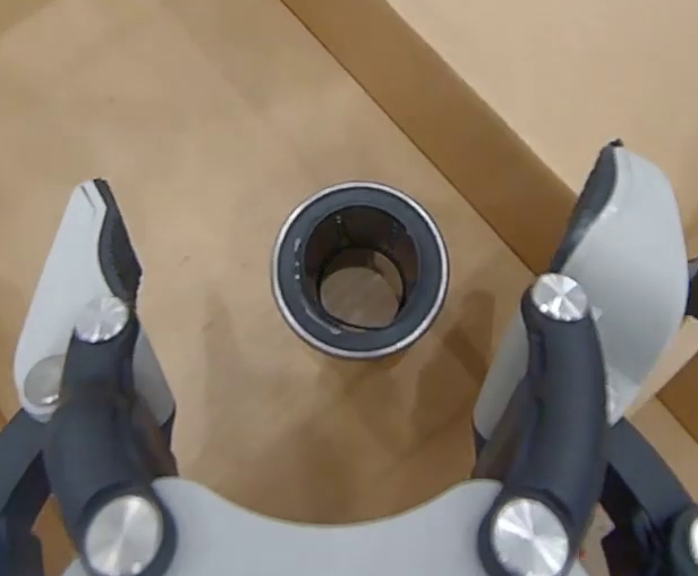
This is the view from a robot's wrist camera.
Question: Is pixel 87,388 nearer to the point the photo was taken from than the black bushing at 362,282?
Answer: yes

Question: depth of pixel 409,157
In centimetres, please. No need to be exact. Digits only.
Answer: 23

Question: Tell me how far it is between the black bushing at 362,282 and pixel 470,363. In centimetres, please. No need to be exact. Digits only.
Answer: 5

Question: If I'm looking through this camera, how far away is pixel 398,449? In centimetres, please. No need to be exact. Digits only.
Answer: 22

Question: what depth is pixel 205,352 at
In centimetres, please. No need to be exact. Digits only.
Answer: 23

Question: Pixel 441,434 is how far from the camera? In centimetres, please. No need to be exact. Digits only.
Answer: 22

